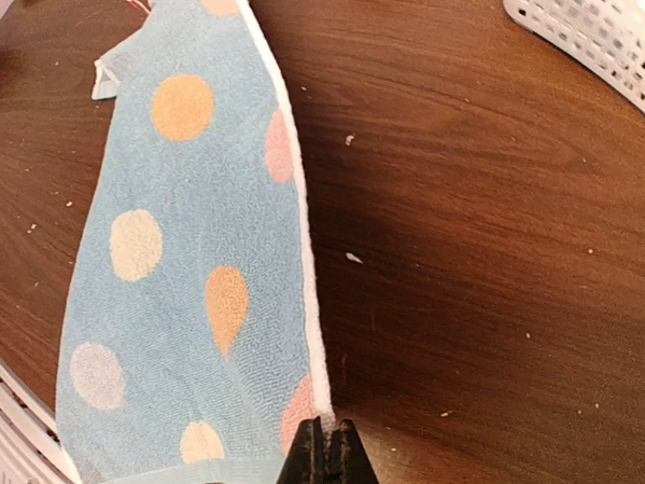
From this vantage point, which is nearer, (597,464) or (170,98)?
(597,464)

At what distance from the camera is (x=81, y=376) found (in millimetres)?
199

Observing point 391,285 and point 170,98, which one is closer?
point 391,285

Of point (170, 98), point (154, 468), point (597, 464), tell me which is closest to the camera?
point (597, 464)

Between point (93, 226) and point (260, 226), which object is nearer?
point (260, 226)

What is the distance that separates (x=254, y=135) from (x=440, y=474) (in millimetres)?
204

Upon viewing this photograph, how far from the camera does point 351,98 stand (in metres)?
0.210

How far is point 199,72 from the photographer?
0.679 feet

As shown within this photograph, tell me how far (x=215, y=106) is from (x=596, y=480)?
0.314 metres

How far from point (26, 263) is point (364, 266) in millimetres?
275

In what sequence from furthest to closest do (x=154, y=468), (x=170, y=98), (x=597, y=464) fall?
1. (x=170, y=98)
2. (x=154, y=468)
3. (x=597, y=464)

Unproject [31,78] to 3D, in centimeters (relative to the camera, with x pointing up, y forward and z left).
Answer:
(19.0, 30.0, 33.8)

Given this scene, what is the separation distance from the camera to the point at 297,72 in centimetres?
22.2

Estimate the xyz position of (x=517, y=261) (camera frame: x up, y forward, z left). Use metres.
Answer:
(-0.010, 0.173, -0.102)

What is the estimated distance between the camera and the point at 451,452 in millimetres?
158

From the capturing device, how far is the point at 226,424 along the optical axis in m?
0.170

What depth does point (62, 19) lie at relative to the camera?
0.318m

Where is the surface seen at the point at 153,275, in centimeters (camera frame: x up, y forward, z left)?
(-2.0, 20.0, 10.0)

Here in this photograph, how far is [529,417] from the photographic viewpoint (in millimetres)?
153

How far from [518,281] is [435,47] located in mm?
155

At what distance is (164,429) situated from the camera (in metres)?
0.182

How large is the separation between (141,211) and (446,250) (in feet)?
0.594

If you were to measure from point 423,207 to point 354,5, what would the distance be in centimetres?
16.2
